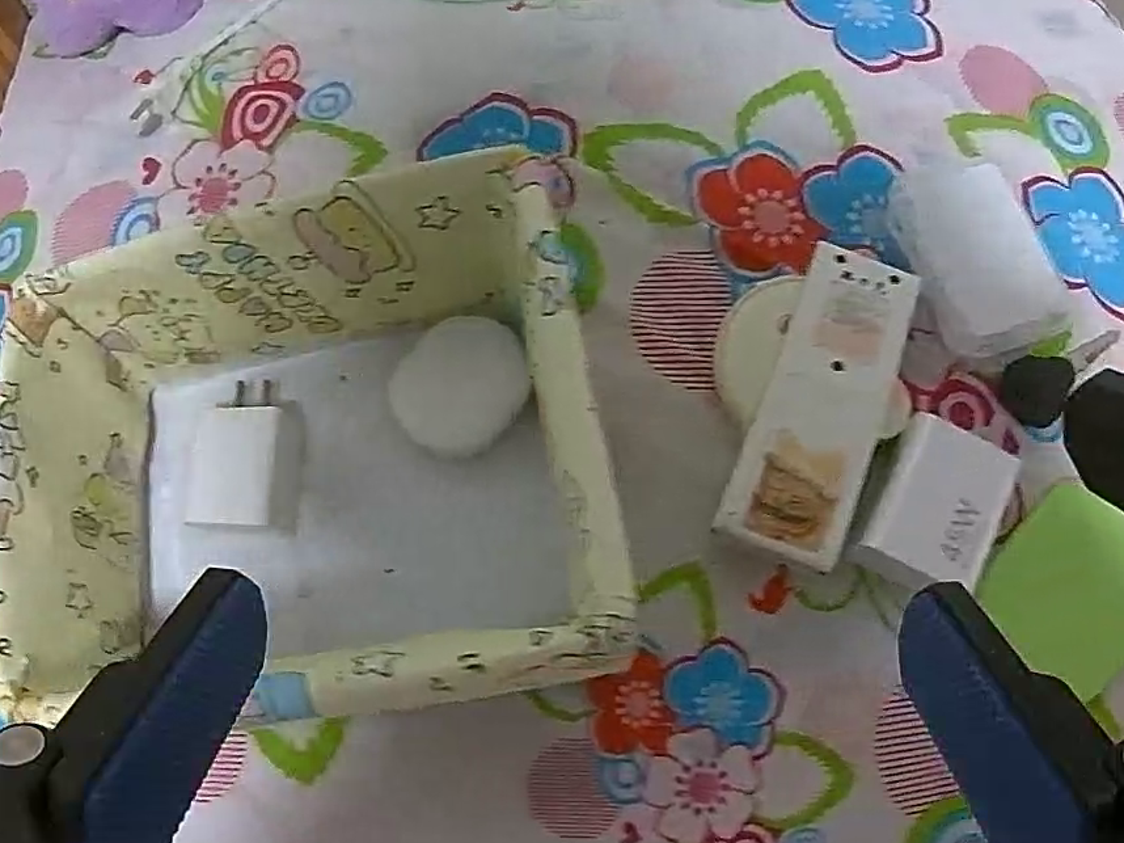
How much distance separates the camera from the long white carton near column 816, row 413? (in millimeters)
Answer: 273 millimeters from the camera.
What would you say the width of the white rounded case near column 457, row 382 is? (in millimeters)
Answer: Approximately 56 millimeters.
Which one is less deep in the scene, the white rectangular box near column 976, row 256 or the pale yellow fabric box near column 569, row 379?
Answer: The pale yellow fabric box is in front.
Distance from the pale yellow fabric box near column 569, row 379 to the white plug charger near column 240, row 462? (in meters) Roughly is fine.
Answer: The distance is about 0.14 meters.
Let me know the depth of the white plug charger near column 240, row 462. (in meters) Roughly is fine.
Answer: About 0.28 meters from the camera.
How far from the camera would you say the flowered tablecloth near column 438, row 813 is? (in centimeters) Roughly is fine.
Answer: The camera is 25 centimeters from the flowered tablecloth near column 438, row 813.
